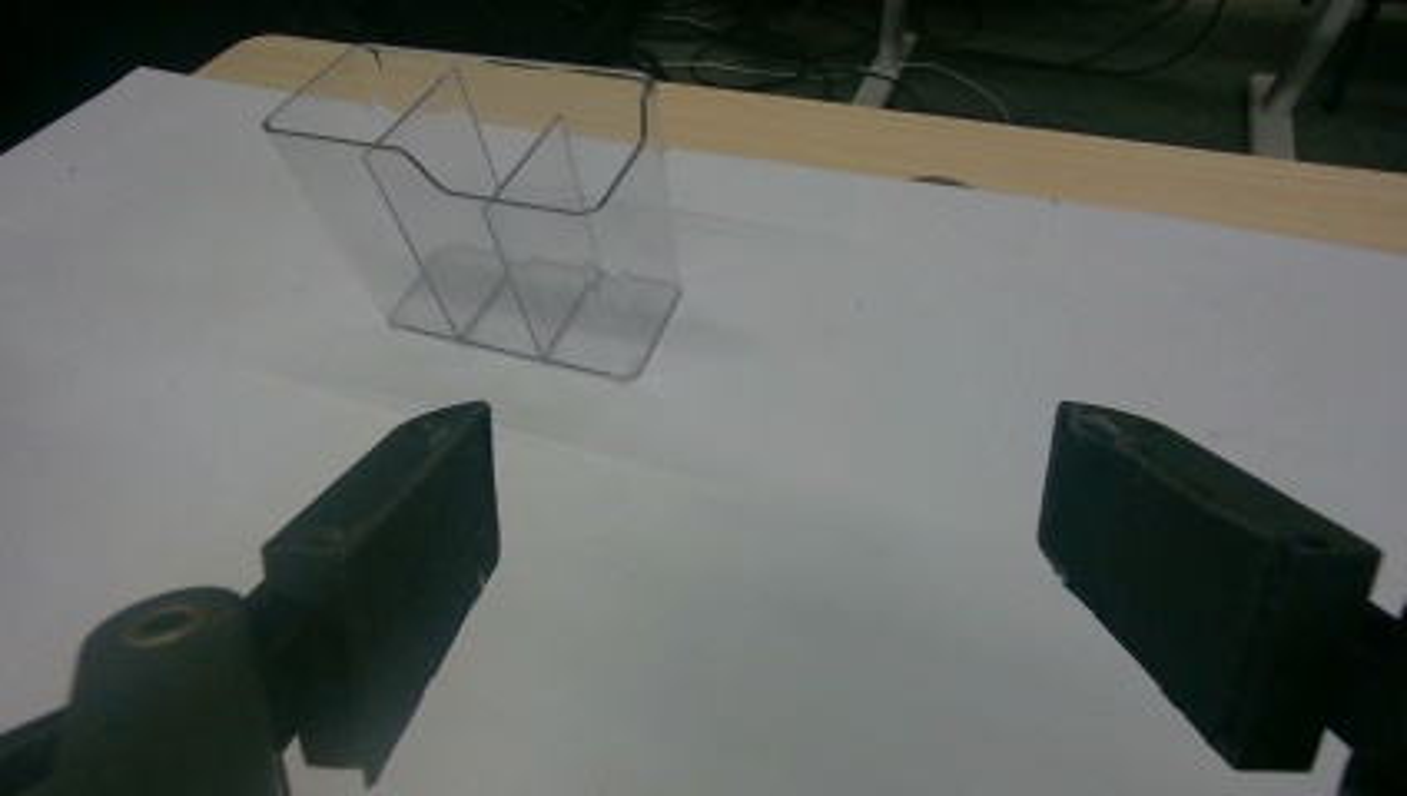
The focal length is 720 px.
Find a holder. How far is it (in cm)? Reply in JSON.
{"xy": [476, 164], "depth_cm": 29.2}
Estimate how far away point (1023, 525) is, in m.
0.25
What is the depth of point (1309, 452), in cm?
25.6
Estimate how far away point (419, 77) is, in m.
0.27
